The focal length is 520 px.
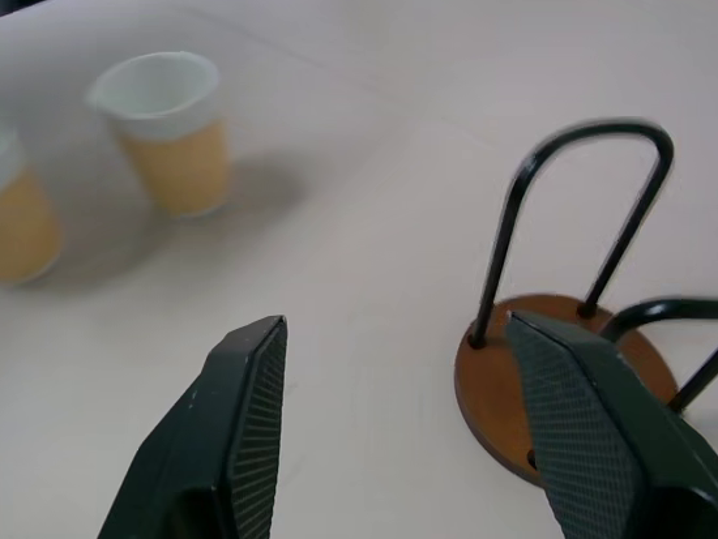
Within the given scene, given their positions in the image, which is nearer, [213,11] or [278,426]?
[278,426]

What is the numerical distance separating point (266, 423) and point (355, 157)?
334mm

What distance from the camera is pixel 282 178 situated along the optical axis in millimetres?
377

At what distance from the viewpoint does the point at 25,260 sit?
0.302m

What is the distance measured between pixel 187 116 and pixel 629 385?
0.280 m

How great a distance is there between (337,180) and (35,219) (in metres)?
0.196

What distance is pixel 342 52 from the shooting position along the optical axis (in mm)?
508

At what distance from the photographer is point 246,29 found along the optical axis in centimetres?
54.1

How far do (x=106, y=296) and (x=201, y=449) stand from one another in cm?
27.6

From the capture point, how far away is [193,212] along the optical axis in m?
0.345

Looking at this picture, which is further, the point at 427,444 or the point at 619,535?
the point at 427,444

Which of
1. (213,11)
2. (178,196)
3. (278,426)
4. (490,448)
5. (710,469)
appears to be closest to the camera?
(710,469)

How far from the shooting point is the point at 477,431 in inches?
9.69

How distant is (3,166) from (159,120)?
0.279 feet

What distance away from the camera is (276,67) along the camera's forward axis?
0.486m

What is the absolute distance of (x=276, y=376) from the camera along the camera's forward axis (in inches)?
3.52

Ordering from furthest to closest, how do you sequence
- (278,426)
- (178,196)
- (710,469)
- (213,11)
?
(213,11), (178,196), (278,426), (710,469)

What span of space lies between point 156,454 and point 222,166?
28.8 cm

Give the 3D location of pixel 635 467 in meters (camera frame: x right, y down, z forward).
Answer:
(0.033, 0.024, 0.063)

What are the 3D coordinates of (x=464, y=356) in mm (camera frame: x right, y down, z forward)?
(54, 44, 266)

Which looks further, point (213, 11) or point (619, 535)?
point (213, 11)

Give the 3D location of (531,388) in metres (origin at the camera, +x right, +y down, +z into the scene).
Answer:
(0.032, 0.022, 0.096)

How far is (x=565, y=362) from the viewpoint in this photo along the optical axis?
0.081 m
